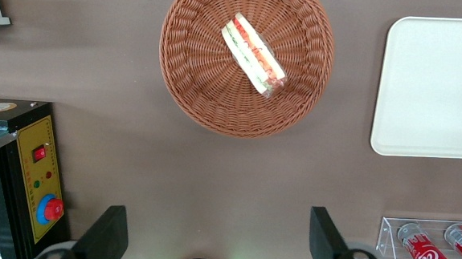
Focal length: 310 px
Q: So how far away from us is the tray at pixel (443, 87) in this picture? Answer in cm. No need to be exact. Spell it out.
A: fifty-eight centimetres
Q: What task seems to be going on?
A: The gripper seems to be handling food items on a table, perhaps moving the wrapped sandwich to or from the basket.
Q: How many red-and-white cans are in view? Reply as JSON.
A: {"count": 2}
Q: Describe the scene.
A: A round woven basket holding a wrapped sandwich sits on a grey-brown surface, with a white rectangular tray to its right. A black machine with a yellow control panel stands on the left, and red cans sit in a clear container at the lower right. Two dark gripper fingers show at the bottom edge.
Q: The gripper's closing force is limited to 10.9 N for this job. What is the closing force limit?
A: The closing force limit is 10.9 N.
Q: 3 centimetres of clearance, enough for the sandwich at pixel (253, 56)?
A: no
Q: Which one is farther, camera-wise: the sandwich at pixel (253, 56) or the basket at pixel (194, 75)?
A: the basket
